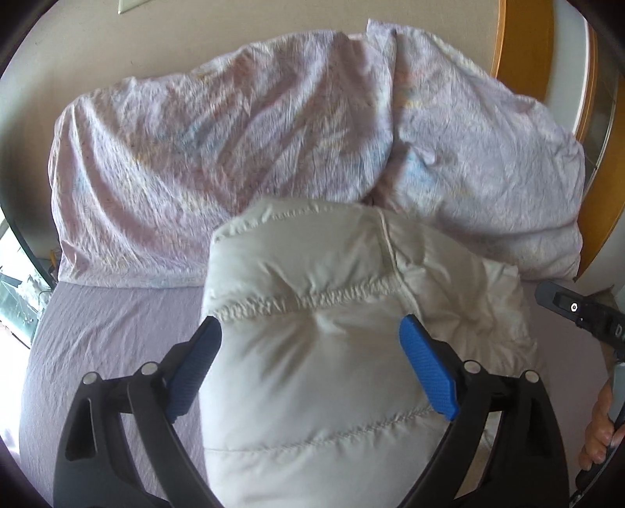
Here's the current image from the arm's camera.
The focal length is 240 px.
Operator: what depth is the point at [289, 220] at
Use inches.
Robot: 7.2 inches
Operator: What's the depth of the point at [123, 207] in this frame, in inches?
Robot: 9.4 inches
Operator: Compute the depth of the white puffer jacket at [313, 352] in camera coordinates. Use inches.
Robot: 5.1 inches
